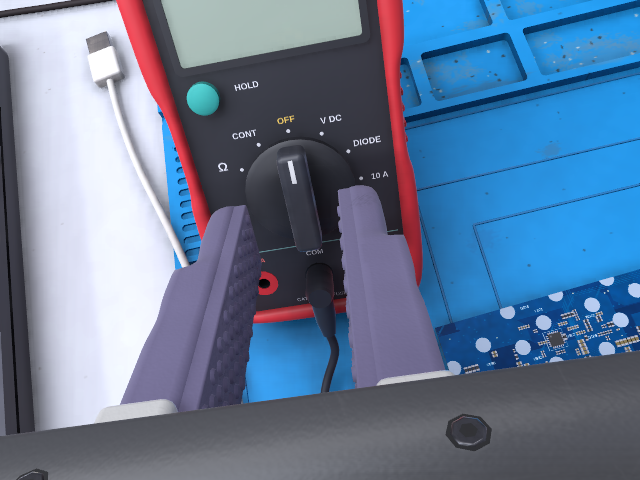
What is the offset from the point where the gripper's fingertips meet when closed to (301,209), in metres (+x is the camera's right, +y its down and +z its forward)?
(0.001, -0.005, 0.008)

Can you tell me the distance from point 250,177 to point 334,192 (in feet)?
0.088

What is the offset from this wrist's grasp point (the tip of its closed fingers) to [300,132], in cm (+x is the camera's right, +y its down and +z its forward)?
(0.0, -2.9, 1.0)

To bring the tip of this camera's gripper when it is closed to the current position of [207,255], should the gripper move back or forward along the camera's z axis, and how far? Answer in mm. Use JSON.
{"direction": "back", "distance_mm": 26}

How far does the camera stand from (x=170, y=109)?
0.510 ft

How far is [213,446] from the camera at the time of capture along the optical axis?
62 mm

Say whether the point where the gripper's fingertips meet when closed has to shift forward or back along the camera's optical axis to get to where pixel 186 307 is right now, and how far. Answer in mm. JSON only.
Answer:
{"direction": "back", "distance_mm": 44}

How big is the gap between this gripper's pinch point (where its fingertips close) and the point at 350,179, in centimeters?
2.6

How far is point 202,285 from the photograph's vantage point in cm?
11.4

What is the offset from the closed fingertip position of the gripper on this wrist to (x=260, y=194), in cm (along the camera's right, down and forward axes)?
(-1.3, -1.1, 1.6)

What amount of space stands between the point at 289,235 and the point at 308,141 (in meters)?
0.033

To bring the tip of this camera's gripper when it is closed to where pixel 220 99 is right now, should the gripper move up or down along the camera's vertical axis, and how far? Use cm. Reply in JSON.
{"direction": "up", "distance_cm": 3.8}

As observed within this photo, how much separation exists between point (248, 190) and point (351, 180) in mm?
33

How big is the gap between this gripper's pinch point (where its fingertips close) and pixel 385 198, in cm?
3.6

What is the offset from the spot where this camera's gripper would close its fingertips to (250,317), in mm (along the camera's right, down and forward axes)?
(-11, 23, -23)

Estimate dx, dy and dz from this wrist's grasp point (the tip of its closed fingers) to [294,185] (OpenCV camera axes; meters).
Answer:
(-0.001, -0.012, 0.004)

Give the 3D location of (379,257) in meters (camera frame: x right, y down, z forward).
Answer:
(0.012, 0.004, 0.112)

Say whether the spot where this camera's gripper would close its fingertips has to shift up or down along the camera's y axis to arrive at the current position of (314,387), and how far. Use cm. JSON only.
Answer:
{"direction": "down", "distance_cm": 6.1}

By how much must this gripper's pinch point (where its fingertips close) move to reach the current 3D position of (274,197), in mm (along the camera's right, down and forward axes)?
(-8, -10, 17)

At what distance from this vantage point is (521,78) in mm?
244
